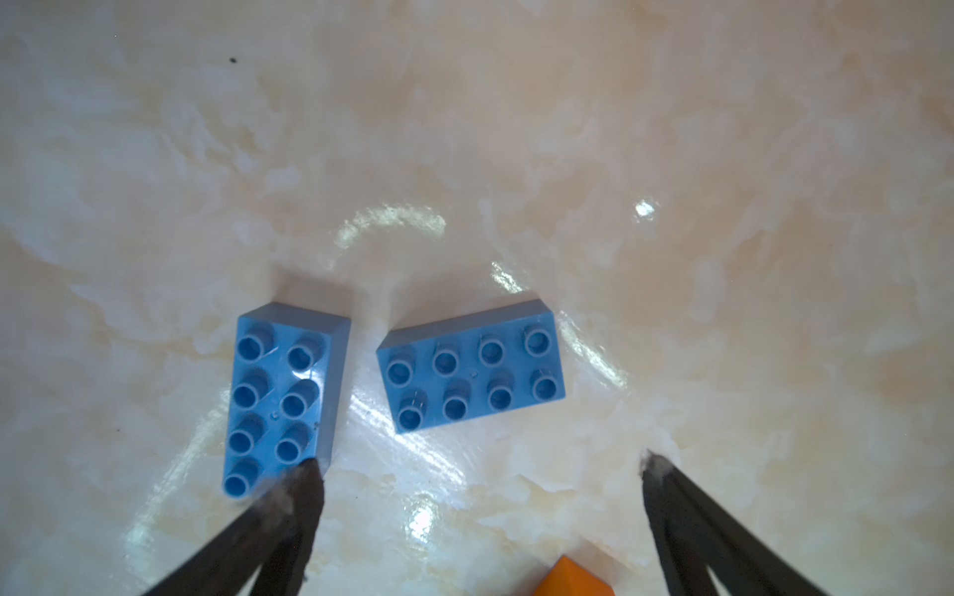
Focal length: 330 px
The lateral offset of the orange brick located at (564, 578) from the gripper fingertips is 4.0 cm right.
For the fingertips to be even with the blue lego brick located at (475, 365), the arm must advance 3.5 cm.
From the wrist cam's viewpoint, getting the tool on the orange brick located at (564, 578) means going down.
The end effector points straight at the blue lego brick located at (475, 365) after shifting 0.1 cm left and 1.2 cm up.
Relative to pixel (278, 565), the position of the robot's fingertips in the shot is higher.
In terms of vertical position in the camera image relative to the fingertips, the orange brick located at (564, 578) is further down.
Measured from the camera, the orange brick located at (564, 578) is 15.2 cm away.
